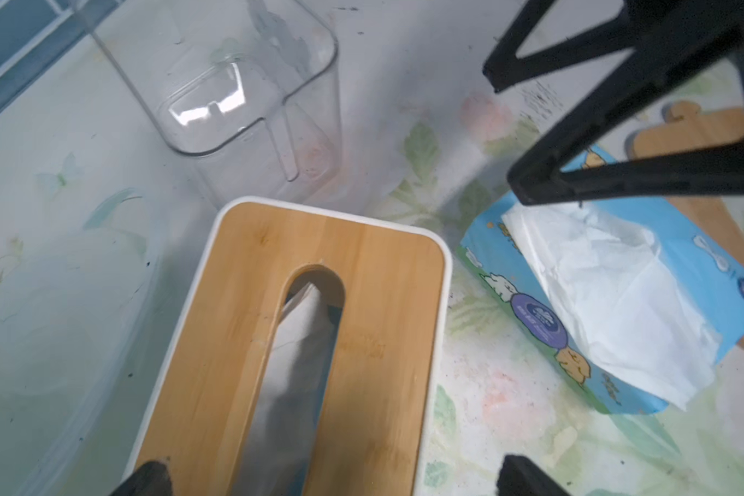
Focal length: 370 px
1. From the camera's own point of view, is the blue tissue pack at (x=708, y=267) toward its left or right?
right
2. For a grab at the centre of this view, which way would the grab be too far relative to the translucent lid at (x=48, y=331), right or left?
right
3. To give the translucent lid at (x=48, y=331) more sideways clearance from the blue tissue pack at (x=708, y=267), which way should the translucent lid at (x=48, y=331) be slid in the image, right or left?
left
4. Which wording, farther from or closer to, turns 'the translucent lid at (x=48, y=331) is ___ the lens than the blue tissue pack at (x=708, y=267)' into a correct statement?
farther from
